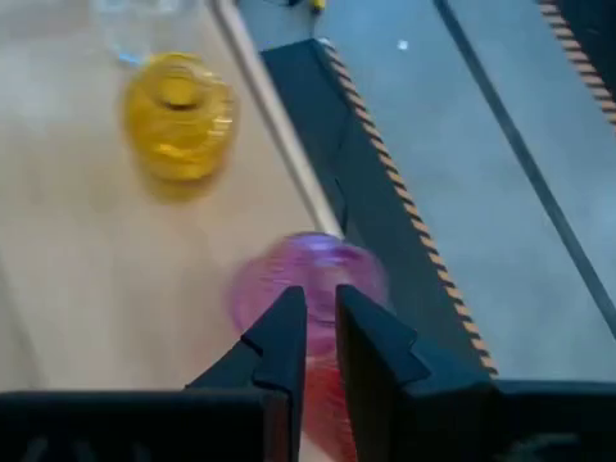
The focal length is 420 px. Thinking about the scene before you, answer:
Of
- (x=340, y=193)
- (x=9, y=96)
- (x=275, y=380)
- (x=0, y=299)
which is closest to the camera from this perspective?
(x=275, y=380)

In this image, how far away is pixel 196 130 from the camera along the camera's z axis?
0.201 meters

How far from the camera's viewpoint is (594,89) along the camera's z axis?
6.274ft

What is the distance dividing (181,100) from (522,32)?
2.100 m

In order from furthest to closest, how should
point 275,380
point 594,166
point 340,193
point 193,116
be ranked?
point 594,166
point 340,193
point 193,116
point 275,380

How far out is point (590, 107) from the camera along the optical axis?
187.6cm

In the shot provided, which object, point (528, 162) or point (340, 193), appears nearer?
point (340, 193)

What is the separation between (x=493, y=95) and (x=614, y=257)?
803 mm

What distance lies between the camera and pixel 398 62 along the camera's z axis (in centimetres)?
163.0

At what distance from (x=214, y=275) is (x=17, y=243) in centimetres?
12.1

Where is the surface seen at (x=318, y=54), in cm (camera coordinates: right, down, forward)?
(3.8, -63.8, 150.9)

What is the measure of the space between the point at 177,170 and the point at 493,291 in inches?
58.73

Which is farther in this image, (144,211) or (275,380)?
(144,211)

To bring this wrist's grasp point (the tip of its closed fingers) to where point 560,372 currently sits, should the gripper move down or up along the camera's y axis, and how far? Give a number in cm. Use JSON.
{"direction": "down", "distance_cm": 48.0}

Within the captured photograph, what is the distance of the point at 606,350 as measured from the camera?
1.595 m

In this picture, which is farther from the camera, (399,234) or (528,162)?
(528,162)

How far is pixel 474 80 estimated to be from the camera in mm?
1722

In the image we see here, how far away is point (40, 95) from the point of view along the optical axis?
10.40 inches

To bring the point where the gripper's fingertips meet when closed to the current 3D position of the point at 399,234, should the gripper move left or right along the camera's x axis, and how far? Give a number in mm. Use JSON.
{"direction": "right", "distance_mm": 303}

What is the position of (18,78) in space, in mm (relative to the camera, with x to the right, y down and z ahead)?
(-192, -101, 263)

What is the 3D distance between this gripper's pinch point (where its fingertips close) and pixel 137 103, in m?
0.148

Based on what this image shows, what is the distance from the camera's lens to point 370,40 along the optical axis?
5.309 feet

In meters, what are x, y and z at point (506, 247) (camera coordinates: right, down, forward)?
(0.723, 0.059, 1.566)

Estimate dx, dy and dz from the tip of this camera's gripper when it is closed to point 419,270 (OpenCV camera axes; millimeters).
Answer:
(364, 112, 1306)

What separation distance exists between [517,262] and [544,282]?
132 millimetres

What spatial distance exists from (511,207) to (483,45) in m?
0.706

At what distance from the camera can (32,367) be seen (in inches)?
13.74
